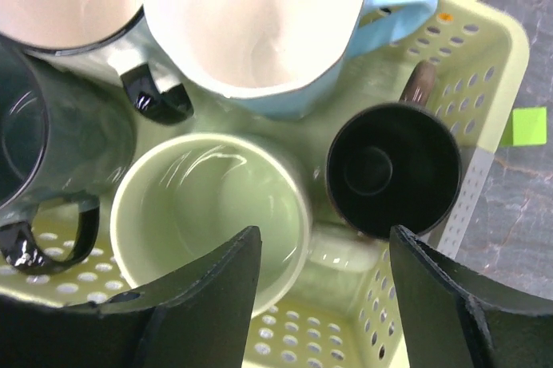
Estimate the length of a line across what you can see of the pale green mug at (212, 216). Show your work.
Actual size ≈ 9.0 cm
Edge pixels: (117, 193), (310, 240)
Size in the image = √((310 − 117)² + (240 − 193)²) = 199 px
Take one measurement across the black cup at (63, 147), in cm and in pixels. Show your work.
Actual size ≈ 9.7 cm
Edge pixels: (63, 73), (63, 270)
Size in the image = 270 − 73 = 197 px
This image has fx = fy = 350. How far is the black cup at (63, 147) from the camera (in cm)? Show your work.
Depth = focal length × actual size ÷ size in the image = 350 × 9.7 ÷ 197 = 17.2 cm
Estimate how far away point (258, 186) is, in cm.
24.4
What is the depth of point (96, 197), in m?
0.220
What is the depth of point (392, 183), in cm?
23.7
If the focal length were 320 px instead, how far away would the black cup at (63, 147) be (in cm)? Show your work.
Depth = focal length × actual size ÷ size in the image = 320 × 9.7 ÷ 197 = 15.8 cm
